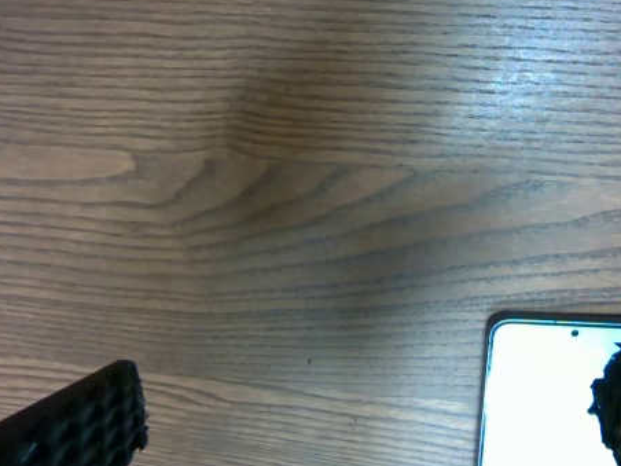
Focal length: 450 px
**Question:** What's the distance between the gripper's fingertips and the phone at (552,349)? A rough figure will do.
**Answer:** ~15 cm

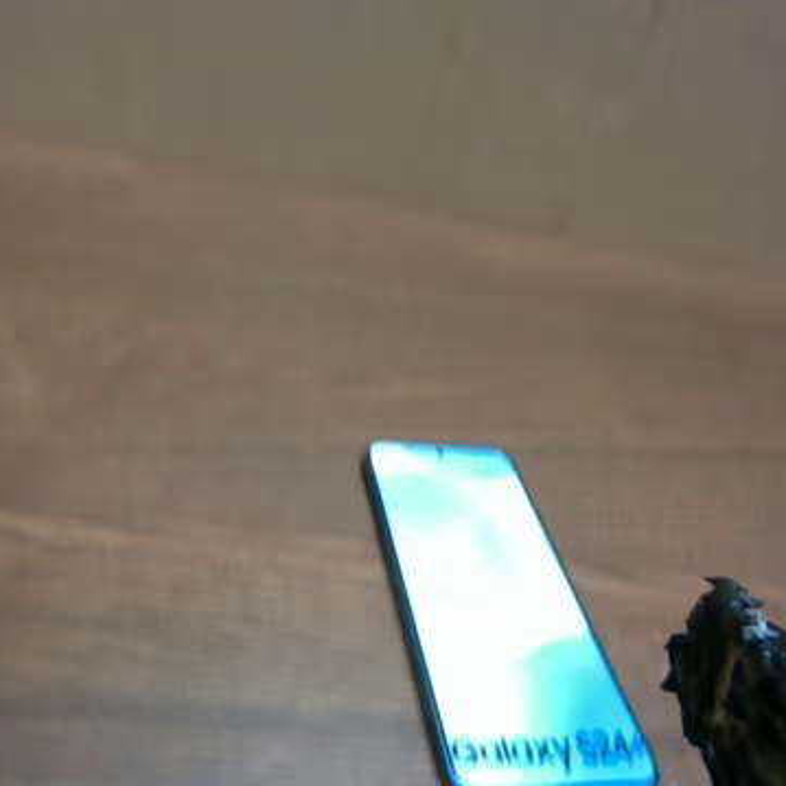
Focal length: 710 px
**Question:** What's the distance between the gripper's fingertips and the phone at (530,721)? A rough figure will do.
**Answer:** ~19 cm

